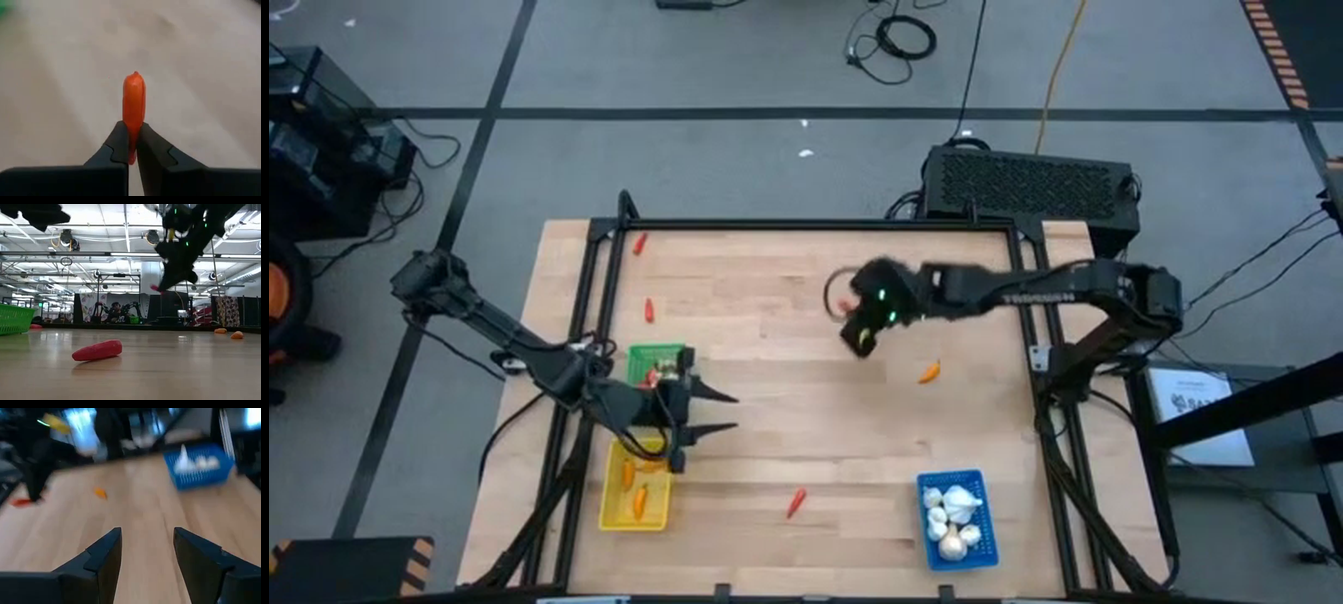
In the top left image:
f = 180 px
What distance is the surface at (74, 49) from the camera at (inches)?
10.3 in
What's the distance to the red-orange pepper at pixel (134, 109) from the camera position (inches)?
3.8 in
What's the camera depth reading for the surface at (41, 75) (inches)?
10.0 in
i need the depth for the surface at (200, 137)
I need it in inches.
8.3 in
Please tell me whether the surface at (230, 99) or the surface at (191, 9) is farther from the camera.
the surface at (191, 9)
